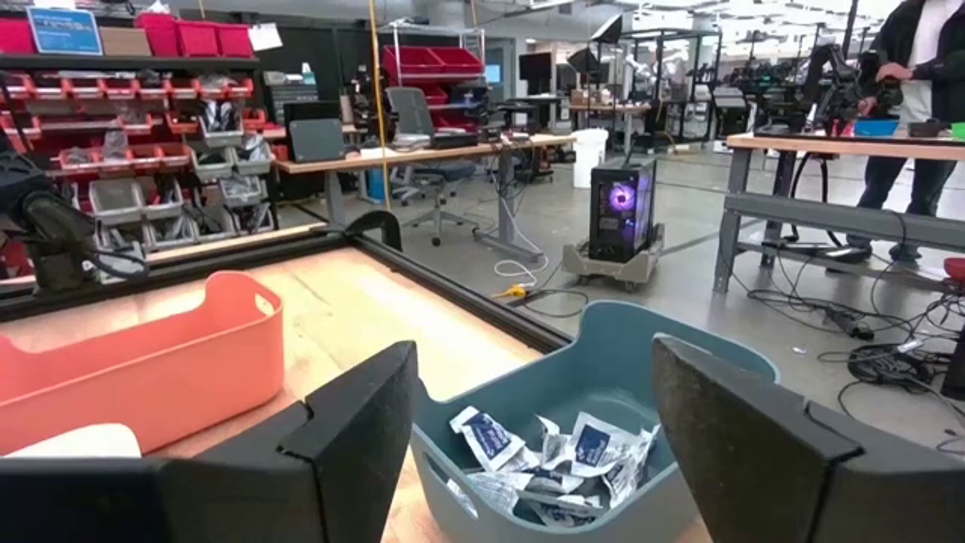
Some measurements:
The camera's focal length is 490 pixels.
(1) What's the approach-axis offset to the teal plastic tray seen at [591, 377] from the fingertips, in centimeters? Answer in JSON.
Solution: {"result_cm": 23.6}
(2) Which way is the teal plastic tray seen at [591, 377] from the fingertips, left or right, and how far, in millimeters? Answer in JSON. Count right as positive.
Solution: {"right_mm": 75}
